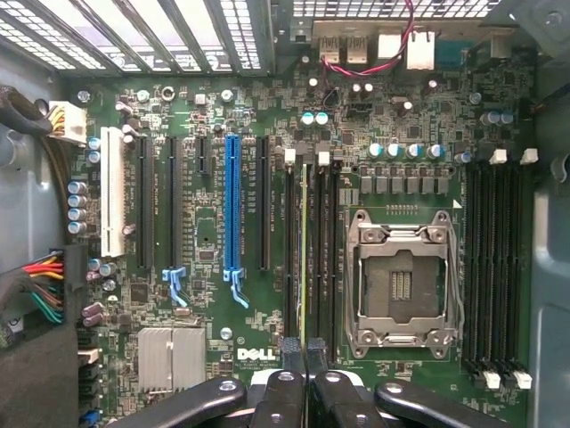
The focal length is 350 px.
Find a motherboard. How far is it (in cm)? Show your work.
Location: (412, 162)
Edges: (72, 232), (530, 238)
Apparent span = sqrt((530 - 72)^2 + (238 - 232)^2) = 458 px
Actual span: about 31.9 cm
Distance = focal length * actual span / apparent span = 350 * 31.9 / 458 = 24.4 cm
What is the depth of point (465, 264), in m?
0.244
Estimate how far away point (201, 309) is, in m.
0.248
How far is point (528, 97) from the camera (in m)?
0.242
